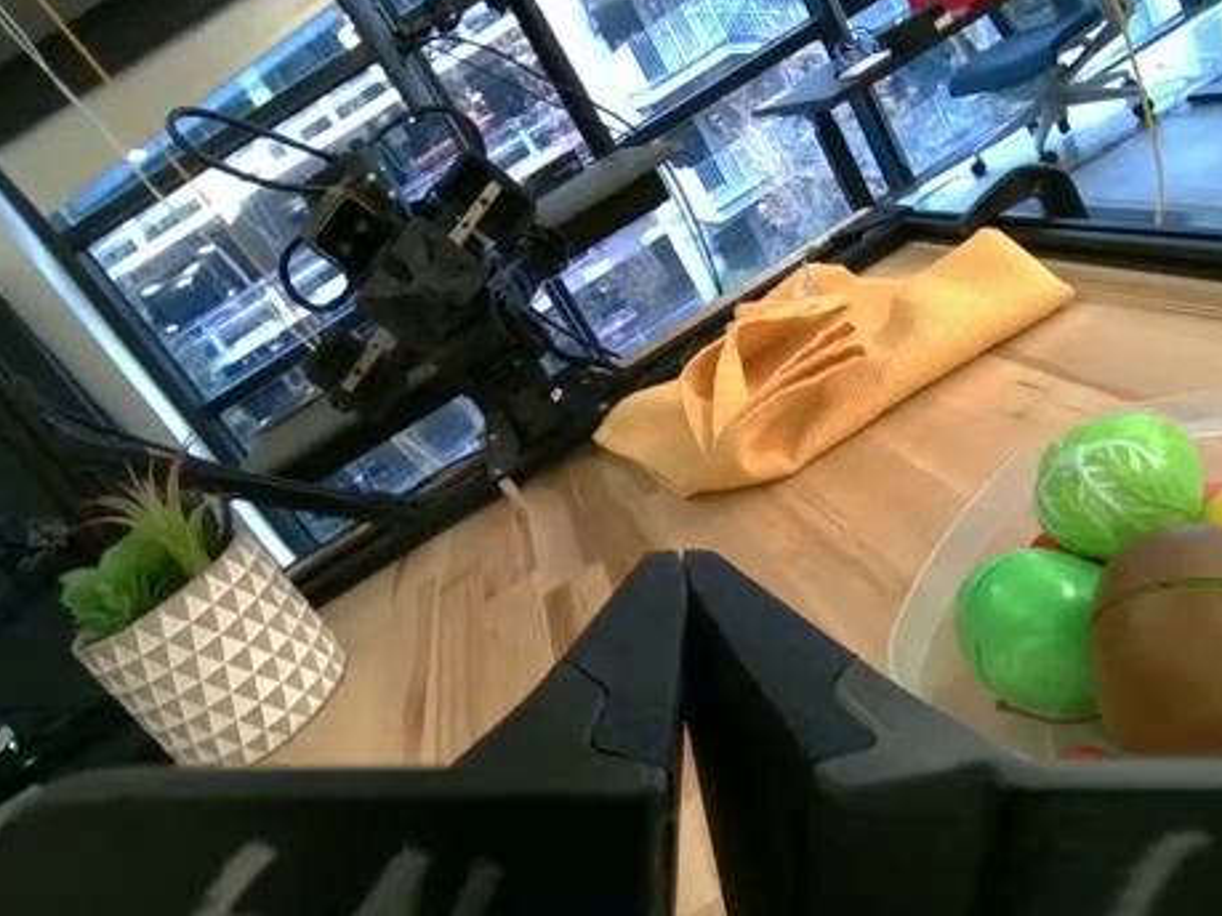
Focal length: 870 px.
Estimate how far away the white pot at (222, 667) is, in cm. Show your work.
Physical size ~ 12.1 cm
Edge pixels: (170, 600), (280, 744)
Apparent size = sqrt((280 - 170)**2 + (744 - 600)**2) = 181 px
Depth = focal length * physical size / apparent size = 870 * 12.1 / 181 = 58.2 cm
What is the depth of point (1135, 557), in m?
0.229
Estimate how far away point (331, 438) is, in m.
1.123
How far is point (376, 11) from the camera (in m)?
1.368
